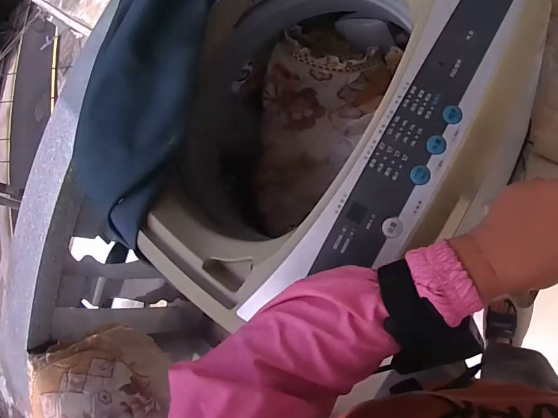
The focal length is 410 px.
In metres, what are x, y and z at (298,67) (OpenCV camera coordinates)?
(0.029, -0.265, 0.738)

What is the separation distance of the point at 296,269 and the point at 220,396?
189mm

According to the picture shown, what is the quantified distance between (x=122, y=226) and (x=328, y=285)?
34.0 centimetres

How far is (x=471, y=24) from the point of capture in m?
0.35

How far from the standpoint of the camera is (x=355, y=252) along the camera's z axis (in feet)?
1.26

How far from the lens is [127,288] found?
128.0cm

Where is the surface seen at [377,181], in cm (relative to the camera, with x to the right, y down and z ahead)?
(9.3, -2.6, 37.4)

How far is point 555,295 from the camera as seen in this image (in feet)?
3.32

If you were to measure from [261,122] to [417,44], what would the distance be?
19.30 inches

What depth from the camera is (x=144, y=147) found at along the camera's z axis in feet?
1.65

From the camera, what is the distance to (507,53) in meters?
0.34

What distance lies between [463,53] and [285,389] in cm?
34.3

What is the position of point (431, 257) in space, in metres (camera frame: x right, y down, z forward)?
(0.100, 0.034, 0.259)

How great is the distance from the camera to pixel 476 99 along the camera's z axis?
348mm

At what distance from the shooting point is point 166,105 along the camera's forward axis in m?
0.49

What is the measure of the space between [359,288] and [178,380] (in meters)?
0.14

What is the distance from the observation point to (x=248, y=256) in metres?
0.45
